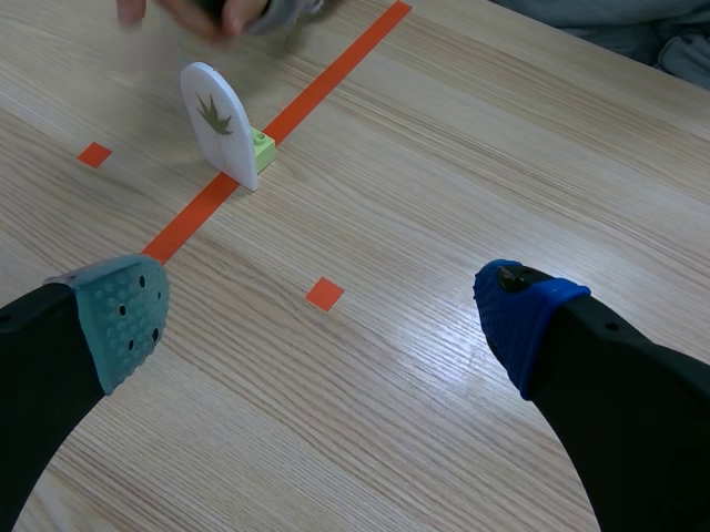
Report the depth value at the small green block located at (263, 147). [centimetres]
33.3cm
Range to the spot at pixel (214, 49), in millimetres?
409mm
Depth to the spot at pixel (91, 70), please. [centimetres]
38.5cm
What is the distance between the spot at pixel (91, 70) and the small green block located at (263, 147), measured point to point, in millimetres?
194mm
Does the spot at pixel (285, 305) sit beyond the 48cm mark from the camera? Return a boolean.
False
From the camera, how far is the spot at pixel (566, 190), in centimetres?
36.3cm
